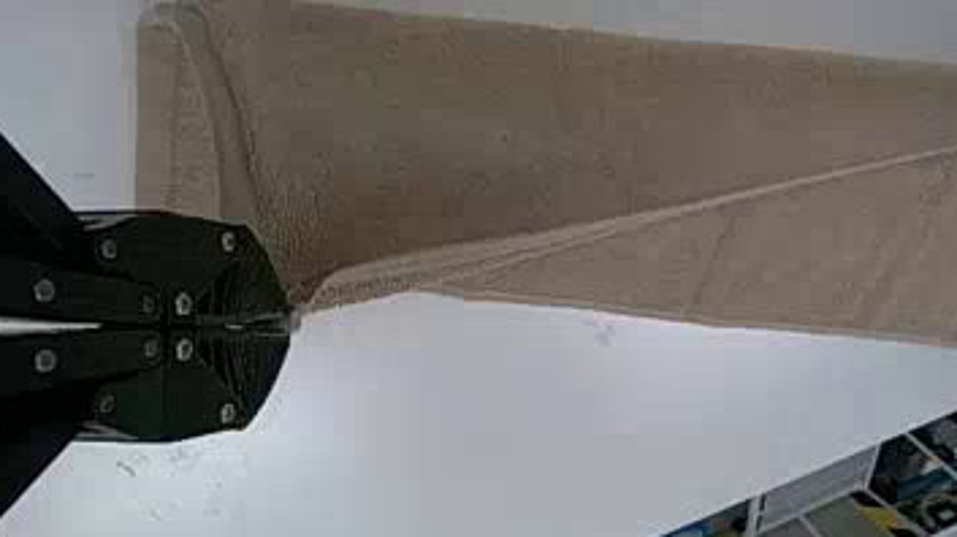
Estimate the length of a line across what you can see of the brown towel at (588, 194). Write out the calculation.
Real span ≈ 17.6 cm
Endpoints: (579, 303), (602, 36)
Span in the image = √((602 − 579)² + (303 − 36)²) = 268 px
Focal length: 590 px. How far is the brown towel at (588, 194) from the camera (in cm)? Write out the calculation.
Distance = focal length × real span ÷ span in the image = 590 × 17.6 ÷ 268 = 38.7 cm
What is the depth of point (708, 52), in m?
0.367
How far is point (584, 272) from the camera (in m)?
0.417
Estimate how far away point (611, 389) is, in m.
0.494
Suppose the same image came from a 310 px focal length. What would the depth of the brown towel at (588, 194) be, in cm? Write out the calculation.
Distance = focal length × real span ÷ span in the image = 310 × 17.6 ÷ 268 = 20.4 cm
